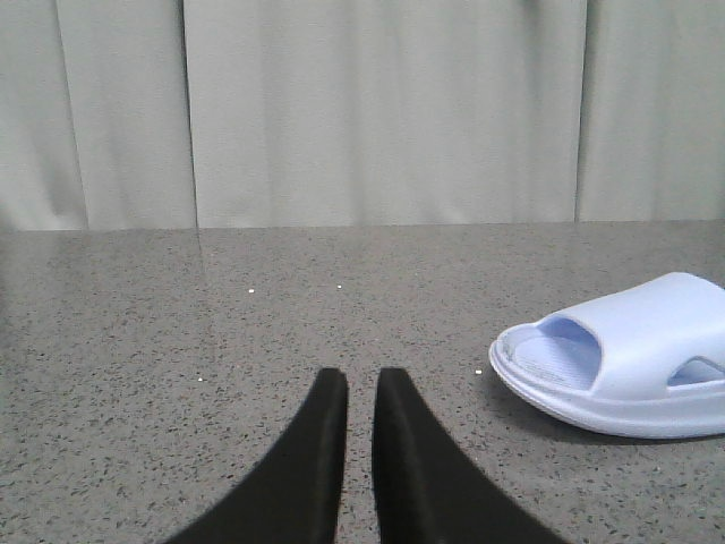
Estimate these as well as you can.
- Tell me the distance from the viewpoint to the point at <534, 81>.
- 622 millimetres.
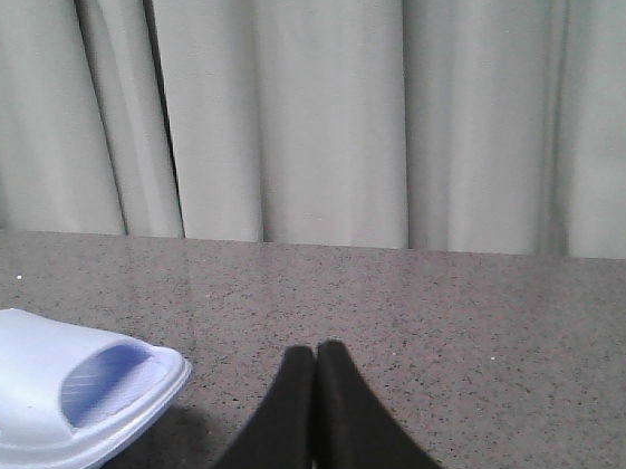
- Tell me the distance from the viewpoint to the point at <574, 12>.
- 524 millimetres.
